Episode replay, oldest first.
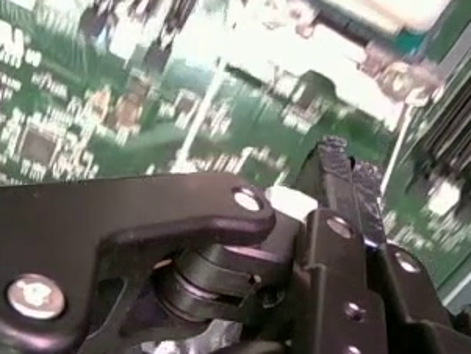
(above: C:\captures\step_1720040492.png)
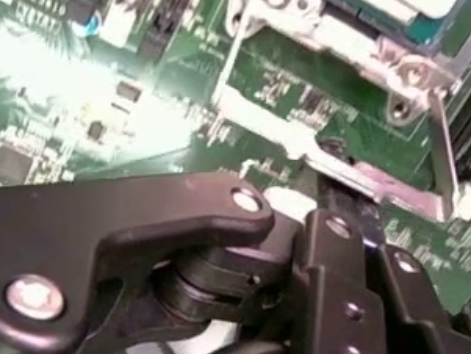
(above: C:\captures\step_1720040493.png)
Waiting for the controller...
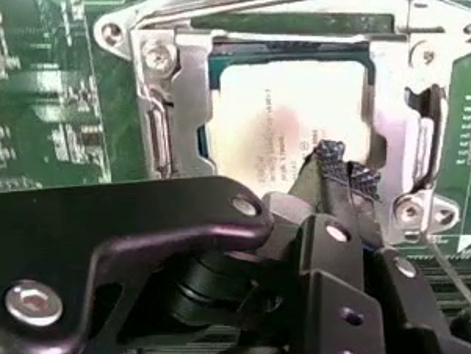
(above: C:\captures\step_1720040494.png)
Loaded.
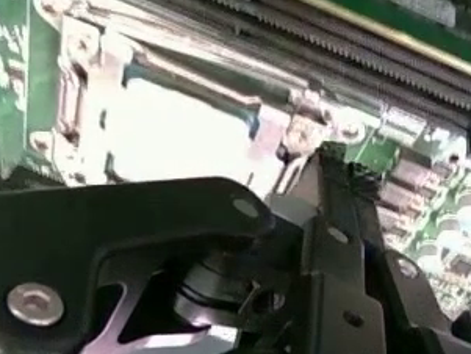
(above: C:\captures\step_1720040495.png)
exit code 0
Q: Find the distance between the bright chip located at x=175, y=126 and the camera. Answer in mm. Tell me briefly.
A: It's 194 millimeters away.
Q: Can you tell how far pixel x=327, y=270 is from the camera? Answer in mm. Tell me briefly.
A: Pixel x=327, y=270 sits about 108 millimeters away.
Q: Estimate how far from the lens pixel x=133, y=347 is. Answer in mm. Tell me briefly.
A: About 102 millimeters.
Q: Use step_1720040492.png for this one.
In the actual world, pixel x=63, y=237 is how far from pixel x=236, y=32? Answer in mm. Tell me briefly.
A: Roughly 131 millimeters in a straight line.
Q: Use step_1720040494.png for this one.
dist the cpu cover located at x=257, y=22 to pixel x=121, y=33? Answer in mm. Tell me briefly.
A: That's roughly 36 millimeters.
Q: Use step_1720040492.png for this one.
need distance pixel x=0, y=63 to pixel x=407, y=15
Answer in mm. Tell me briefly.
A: I get 133 millimeters.
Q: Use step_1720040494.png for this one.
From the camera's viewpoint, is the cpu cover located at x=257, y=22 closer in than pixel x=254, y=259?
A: no
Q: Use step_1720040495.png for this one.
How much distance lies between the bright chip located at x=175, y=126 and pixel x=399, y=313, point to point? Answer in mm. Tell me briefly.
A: About 108 millimeters, straight-line.
